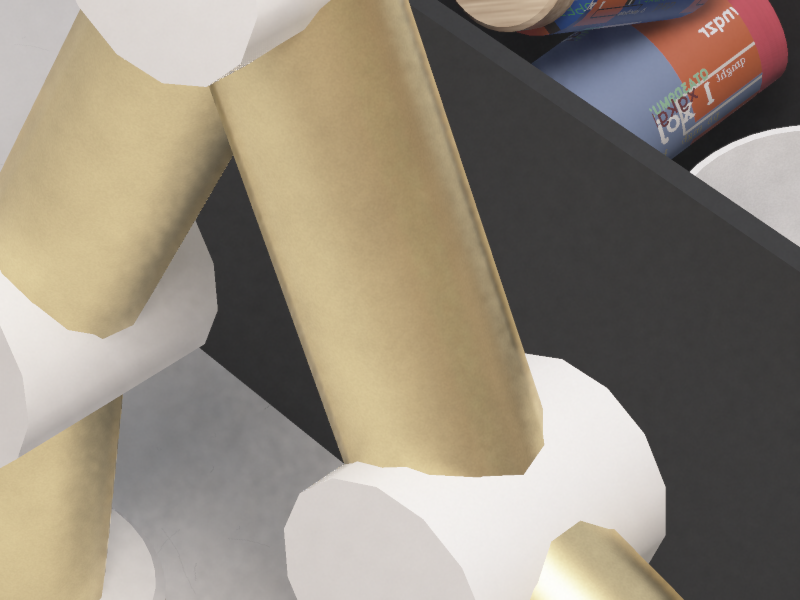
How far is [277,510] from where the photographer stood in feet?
3.995

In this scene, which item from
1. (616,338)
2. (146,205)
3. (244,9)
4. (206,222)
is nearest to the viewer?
(244,9)

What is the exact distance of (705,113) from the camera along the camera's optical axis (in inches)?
49.92

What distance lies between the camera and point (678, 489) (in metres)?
1.102

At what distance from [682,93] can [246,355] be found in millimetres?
206

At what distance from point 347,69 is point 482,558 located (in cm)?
14.9

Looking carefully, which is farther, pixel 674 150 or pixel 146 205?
pixel 674 150

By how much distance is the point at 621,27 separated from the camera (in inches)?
49.66

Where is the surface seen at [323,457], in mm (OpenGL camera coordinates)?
(-31, -63, -1245)

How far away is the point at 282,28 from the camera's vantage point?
2.812 ft

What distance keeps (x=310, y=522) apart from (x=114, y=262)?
0.105 meters

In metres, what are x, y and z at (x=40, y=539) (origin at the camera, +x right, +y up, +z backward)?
(-0.124, -0.082, -1.072)

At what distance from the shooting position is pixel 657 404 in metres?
1.093

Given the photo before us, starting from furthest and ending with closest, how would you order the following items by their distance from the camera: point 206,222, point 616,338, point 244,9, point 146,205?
point 206,222 → point 616,338 → point 146,205 → point 244,9

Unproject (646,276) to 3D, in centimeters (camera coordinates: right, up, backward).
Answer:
(8.5, 0.8, -107.1)

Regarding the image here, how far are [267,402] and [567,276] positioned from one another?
0.674ft

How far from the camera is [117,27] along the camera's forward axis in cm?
88.1

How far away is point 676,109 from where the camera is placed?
1256mm

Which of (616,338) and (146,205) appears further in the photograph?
(616,338)

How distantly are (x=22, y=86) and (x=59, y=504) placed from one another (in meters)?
0.387

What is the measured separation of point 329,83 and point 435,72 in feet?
0.784

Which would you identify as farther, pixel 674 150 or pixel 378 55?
pixel 674 150

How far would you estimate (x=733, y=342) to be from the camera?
1053mm
